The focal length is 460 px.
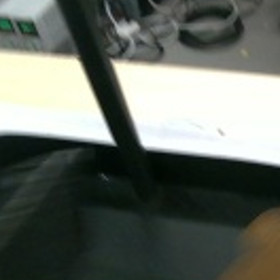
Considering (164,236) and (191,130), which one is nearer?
(164,236)

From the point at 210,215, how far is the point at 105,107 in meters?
0.09

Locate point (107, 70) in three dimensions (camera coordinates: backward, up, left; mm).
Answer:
(-187, 27, 12)

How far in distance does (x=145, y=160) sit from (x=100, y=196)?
0.154 feet

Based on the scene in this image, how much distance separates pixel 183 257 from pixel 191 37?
1.47 meters

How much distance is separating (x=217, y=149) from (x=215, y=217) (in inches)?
2.31

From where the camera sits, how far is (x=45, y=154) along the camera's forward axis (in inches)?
11.28

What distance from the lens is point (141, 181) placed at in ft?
0.82

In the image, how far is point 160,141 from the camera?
1.016 ft

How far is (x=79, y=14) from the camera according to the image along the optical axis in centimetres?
16.6

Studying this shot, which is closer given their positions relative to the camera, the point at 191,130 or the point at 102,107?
the point at 102,107

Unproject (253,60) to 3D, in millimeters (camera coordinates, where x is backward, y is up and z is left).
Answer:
(-1531, 270, -385)

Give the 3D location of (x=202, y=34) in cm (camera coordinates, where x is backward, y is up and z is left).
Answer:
(-161.8, 36.8, -22.3)

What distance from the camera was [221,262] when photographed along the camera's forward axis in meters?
0.23

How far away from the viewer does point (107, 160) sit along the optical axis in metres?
0.27

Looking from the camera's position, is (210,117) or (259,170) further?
(210,117)

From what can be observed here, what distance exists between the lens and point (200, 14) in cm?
170.9

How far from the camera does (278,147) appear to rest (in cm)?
28.7

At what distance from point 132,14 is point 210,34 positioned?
12.06 inches

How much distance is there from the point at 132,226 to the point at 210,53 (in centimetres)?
141.1

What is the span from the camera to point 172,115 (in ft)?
1.10
